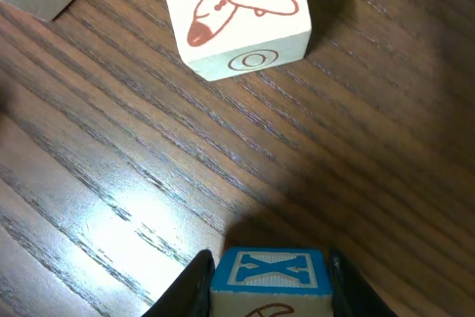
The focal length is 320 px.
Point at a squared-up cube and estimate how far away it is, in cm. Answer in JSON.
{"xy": [270, 286], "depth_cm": 7.9}
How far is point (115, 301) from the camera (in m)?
0.109
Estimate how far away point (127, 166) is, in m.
0.104
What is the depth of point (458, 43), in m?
0.095
